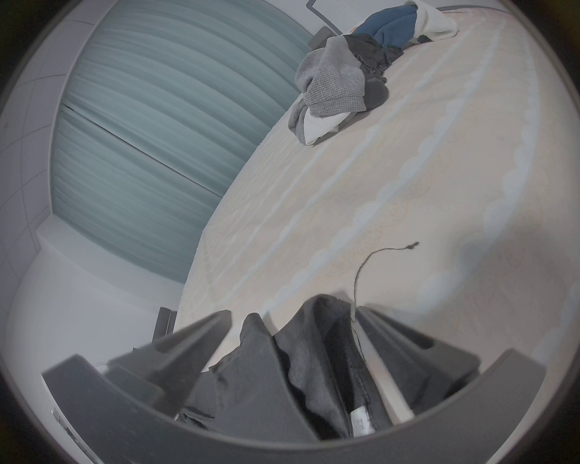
Estimate the real-world distance between the point at (252, 97) and the point at (350, 110). Answer: approx. 133.8 centimetres
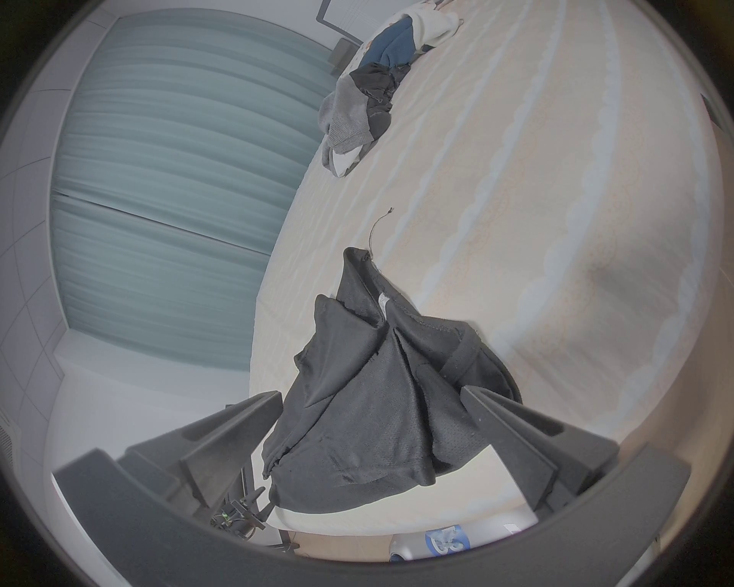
Estimate the real-world distance between the point at (409, 208) and the point at (268, 329). Answer: approx. 67.6 centimetres
